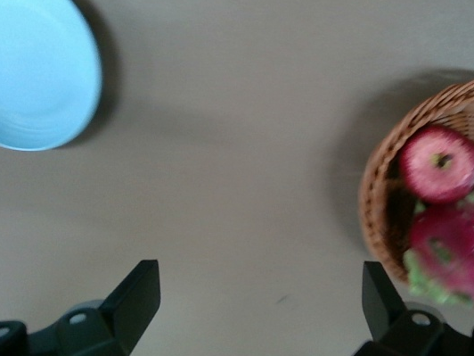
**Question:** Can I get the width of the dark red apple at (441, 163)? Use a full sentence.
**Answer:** The span of the dark red apple at (441, 163) from edge to edge is 6.7 centimetres.

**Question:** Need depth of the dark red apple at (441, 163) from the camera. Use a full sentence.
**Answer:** The range from the camera to the dark red apple at (441, 163) is 30.2 centimetres.

